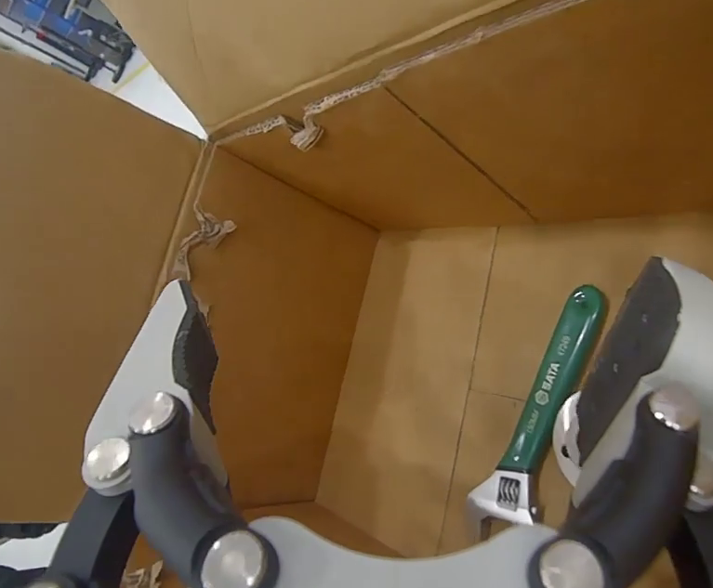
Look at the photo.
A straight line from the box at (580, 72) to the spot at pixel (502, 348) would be 171 mm long.
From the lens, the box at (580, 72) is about 134 mm away.
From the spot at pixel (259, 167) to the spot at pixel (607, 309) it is 228 mm.
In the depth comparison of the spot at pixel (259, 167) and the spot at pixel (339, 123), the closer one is the spot at pixel (339, 123).
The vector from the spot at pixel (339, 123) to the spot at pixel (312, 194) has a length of 117 mm.
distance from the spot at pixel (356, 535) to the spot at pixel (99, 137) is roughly 288 mm
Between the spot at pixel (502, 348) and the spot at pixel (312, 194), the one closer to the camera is the spot at pixel (502, 348).
